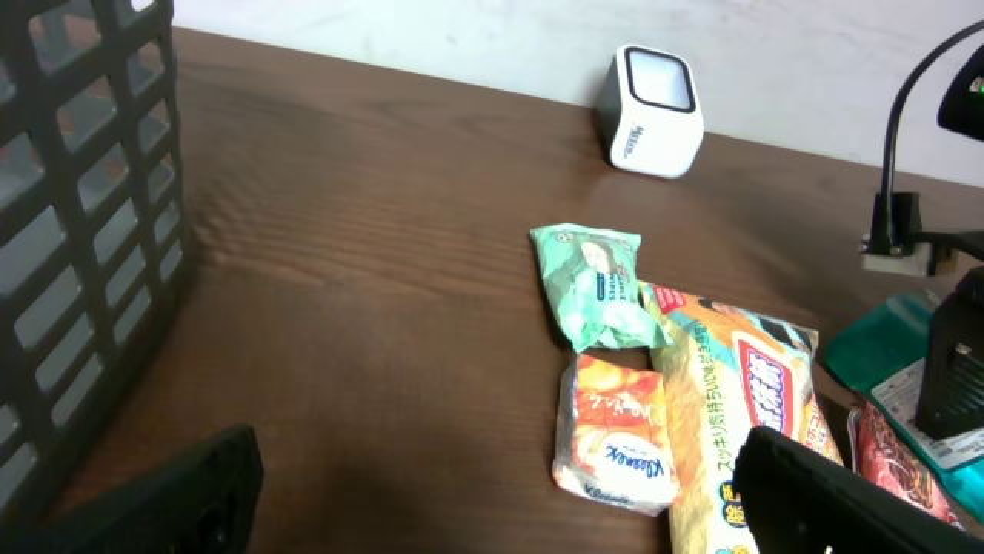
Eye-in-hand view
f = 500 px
Operator: In image terms, is the white label at pixel x=950, y=451 left of the end effector? Answer yes or no.
Robot: no
